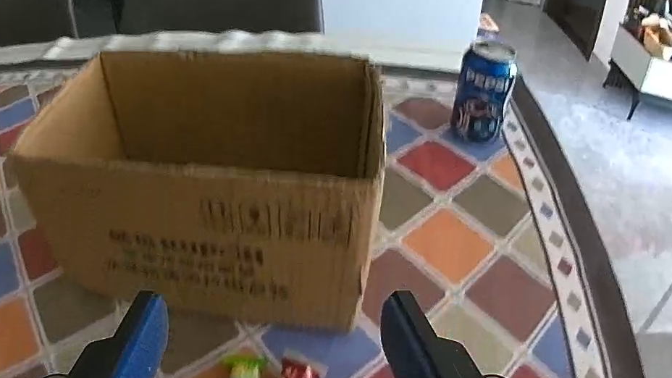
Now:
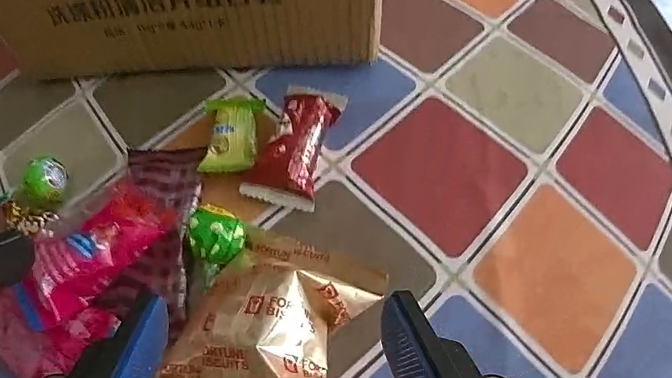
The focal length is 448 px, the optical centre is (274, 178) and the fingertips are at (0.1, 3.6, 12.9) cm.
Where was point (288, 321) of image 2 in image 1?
out of view
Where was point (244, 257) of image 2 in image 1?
out of view
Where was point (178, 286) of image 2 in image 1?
out of view
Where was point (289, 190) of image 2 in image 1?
out of view
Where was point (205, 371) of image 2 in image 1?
out of view
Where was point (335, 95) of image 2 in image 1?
[319, 363]
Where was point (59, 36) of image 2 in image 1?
[111, 275]
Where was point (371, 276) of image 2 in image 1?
out of view
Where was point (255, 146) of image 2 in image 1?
out of view
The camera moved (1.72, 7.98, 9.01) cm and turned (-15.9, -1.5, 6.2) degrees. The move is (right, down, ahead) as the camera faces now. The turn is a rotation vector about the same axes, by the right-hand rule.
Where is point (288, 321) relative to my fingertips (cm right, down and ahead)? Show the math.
In image 1: out of view, so can't triangulate
Depth ≈ 13.3 cm
Right of the camera ≈ 0.4 cm
Down from the camera ≈ 4.4 cm
From the fingertips = (right, down, depth) - fingertips = (0.4, 4.4, 13.3) - (0.1, 3.6, 12.9) = (0.3, 0.8, 0.4) cm
Would the fingertips close on that exact spot? yes
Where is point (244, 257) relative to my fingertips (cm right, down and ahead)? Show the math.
In image 1: out of view, so can't triangulate
Depth ≈ 17.1 cm
Right of the camera = (x - centre x) · depth / focal length = (244 - 274) · 17.1 / 448 = -1.1 cm
Down from the camera = (y - centre y) · depth / focal length = (257 - 178) · 17.1 / 448 = 3.0 cm
From the fingertips = (right, down, depth) - fingertips = (-1.1, 3.0, 17.1) - (0.1, 3.6, 12.9) = (-1.2, -0.6, 4.2) cm
Would the fingertips close on that exact spot? no
